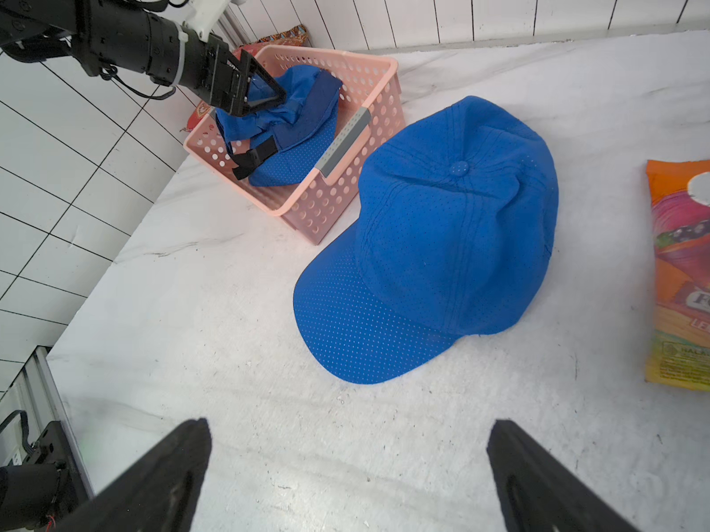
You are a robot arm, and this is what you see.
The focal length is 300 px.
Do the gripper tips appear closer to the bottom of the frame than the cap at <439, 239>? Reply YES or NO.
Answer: YES
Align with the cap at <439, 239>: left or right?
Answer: right
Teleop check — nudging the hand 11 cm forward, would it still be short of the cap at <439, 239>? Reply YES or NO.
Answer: YES
